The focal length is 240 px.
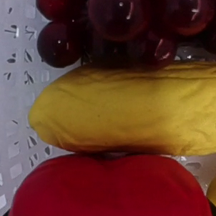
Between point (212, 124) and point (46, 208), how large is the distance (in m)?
0.068

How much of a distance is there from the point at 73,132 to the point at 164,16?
5.6 centimetres

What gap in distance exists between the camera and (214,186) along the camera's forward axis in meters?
0.129

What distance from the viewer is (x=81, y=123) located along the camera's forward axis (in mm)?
97

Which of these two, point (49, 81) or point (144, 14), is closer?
point (144, 14)

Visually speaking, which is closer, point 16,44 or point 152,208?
point 152,208

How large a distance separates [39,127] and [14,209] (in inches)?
1.66

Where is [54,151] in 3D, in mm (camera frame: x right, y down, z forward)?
(-35, 29, 156)

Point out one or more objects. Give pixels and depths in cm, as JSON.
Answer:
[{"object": "red pepper", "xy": [111, 207], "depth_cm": 6.5}]

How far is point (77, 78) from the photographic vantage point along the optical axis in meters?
0.105

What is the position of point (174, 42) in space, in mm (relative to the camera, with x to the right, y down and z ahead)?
(23, -22, 79)

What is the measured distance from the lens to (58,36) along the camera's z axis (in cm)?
9.5

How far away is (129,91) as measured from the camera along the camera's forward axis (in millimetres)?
97

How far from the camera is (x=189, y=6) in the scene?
0.066 meters

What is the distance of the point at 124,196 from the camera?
68mm

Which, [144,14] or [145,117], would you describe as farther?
[145,117]

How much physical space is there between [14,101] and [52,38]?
71 mm

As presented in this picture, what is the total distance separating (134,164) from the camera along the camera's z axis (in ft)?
0.260
